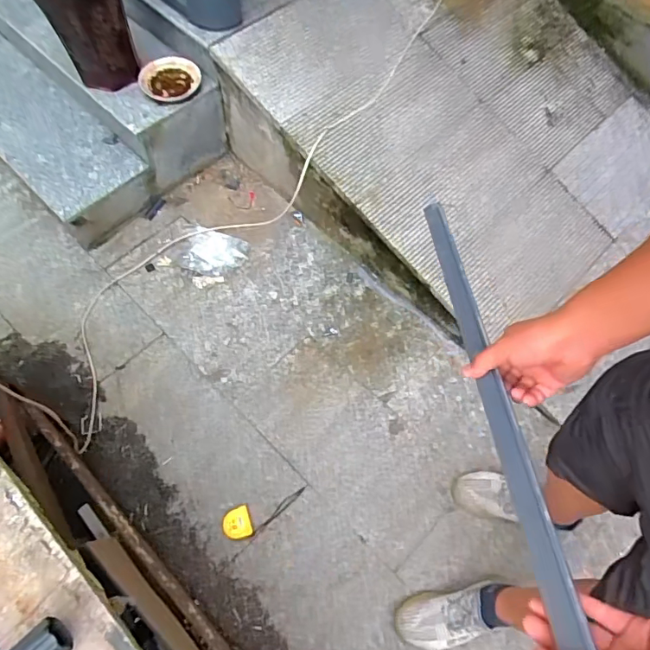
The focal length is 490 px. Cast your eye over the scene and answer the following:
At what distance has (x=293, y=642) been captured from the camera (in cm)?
107.5

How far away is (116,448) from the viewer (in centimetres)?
126.7

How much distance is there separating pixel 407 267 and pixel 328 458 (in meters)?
0.56

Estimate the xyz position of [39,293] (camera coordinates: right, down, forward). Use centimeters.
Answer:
(-86.9, -9.5, 150.5)

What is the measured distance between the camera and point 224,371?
1365 mm

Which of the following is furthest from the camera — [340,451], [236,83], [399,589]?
[236,83]

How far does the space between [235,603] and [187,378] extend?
1.873 ft

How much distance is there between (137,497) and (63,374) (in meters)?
0.43

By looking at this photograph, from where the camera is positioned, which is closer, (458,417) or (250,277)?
(458,417)

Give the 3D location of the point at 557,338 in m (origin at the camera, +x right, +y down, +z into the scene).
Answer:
(0.245, 0.014, 0.515)

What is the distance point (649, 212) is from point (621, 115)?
382 mm

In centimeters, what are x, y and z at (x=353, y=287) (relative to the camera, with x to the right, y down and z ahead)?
(8.5, -11.3, 148.0)

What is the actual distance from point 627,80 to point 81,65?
5.887 feet

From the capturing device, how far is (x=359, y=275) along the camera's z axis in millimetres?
1505

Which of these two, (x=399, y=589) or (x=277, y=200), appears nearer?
(x=399, y=589)

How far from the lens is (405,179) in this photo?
140.3 centimetres

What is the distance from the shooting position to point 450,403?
1314mm

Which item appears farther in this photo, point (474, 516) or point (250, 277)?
point (250, 277)

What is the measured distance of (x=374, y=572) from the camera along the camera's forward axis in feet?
3.74

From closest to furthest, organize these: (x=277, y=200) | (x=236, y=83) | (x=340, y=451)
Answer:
(x=340, y=451) < (x=236, y=83) < (x=277, y=200)

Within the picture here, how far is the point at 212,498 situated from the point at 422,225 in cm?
89.5

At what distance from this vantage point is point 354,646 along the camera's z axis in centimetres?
107.2

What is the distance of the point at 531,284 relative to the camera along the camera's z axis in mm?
1376
